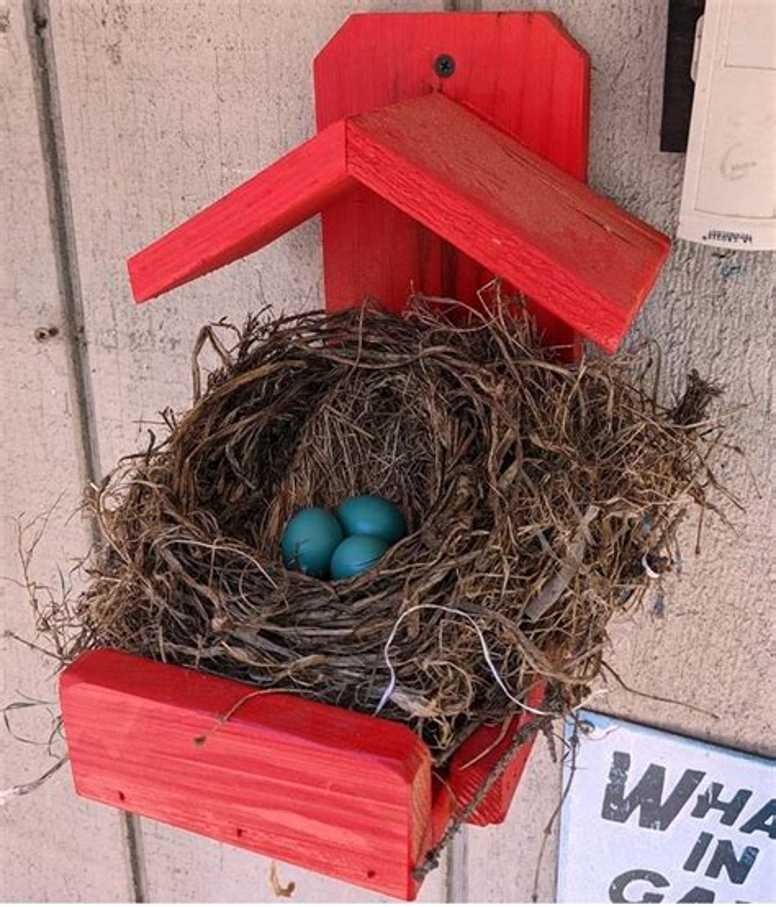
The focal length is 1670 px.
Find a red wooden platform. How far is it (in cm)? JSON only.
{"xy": [252, 768], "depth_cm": 56.6}
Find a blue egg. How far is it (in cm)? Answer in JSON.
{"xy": [311, 541], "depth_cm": 64.8}
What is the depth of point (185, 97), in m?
0.742
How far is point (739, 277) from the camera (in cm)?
67.1
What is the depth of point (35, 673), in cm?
91.4
